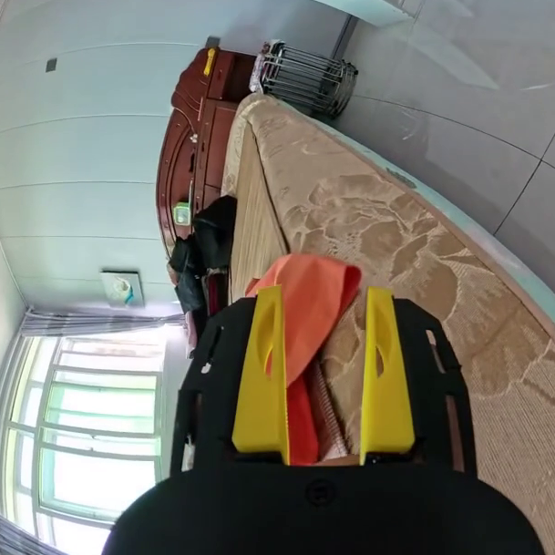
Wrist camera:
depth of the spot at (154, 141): 2.0 m
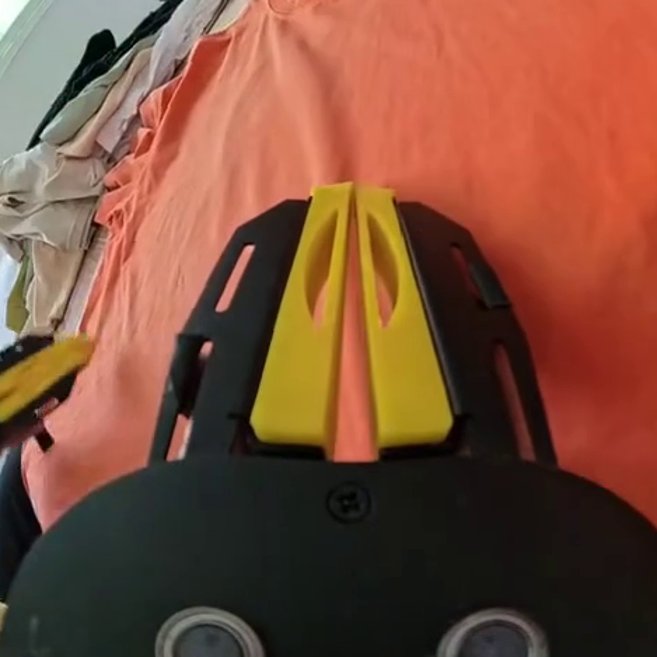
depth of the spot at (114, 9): 1.7 m
